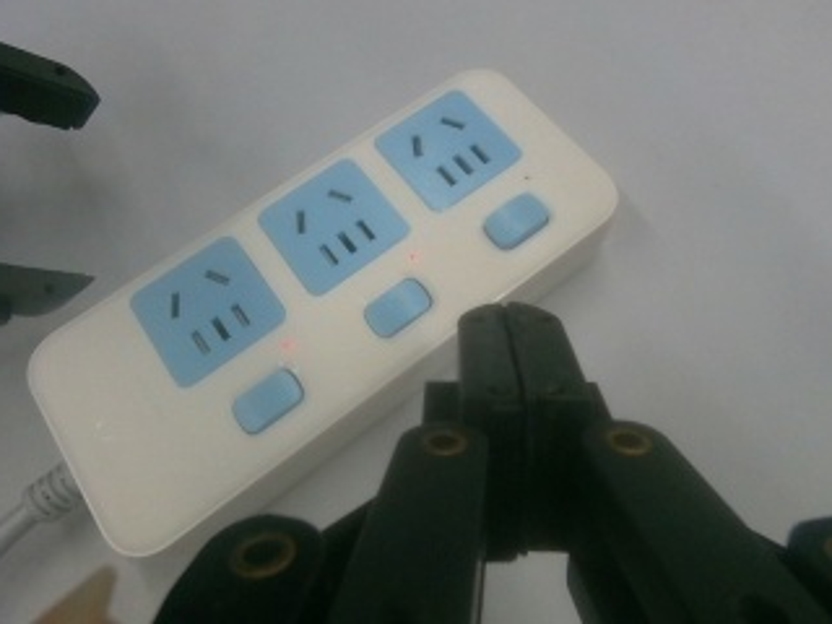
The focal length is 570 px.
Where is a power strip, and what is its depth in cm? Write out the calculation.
Pixel: (214, 378)
Edges: (74, 474), (577, 146)
Size in pixels = √((577 - 74)² + (474 - 146)²) = 600 px
Real size ≈ 16.6 cm
Distance from the camera = focal length · real size / size in pixels = 570 · 16.6 / 600 = 15.8 cm
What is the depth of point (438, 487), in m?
0.065
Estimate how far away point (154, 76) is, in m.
0.225
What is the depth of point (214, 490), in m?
0.141
